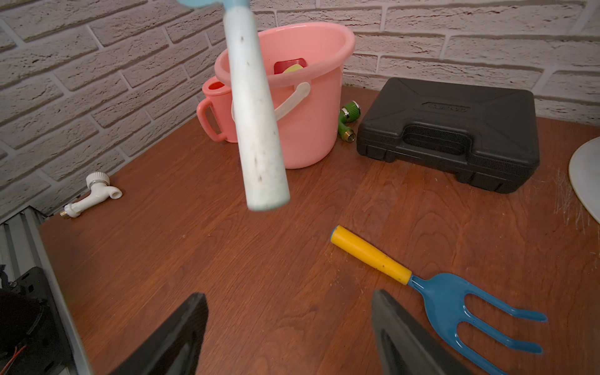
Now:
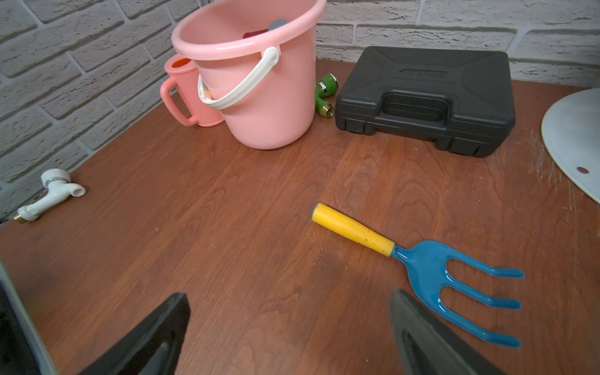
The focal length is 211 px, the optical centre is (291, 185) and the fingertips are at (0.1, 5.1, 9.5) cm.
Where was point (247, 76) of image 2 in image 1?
[280, 105]
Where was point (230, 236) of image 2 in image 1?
[251, 249]
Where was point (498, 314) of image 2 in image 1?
[518, 357]
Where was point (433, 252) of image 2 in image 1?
[451, 285]
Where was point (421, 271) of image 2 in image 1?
[437, 303]
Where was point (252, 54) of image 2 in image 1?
[286, 87]
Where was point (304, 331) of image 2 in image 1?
[318, 350]
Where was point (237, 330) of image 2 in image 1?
[254, 341]
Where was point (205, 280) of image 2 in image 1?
[226, 289]
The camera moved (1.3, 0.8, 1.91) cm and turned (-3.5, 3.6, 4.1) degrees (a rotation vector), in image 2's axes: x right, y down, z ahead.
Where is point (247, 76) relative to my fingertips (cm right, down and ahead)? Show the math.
Same point in image 1: (280, 105)
Lens distortion: small, but non-square pixels can throw off triangulation
Depth ≈ 25.4 cm
Right of the camera ≈ -5.3 cm
Down from the camera ≈ -12.3 cm
Offset = (right, down, depth) − fingertips = (-5.3, -12.3, 25.4) − (0.1, 5.1, 9.5) = (-5.4, -17.4, 15.9) cm
Between the fingers? no
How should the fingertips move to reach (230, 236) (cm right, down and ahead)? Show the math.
Same point in image 1: (251, 249)
Lens distortion: small
Corrected for the turn = (251, 249) rotated by (3.5, -3.6, -4.1) degrees = (242, 239)
Parallax in x = 242 − 230 = 12 px
Pixels from centre = 242 − 291 = -49 px
Depth = (focal length × move right − pixels from centre × move ahead) ÷ parallax = (211 × 1.3 − (-49) × 1.91) ÷ 12 = (274.3 − (-93.59)) ÷ 12 = 367.89 ÷ 12 = 30.7 cm
Right of the camera ≈ -8.9 cm
Down from the camera ≈ 6.9 cm
Offset = (right, down, depth) − fingertips = (-8.9, 6.9, 30.7) − (0.1, 5.1, 9.5) = (-9.0, 1.8, 21.2) cm
Between the fingers? no
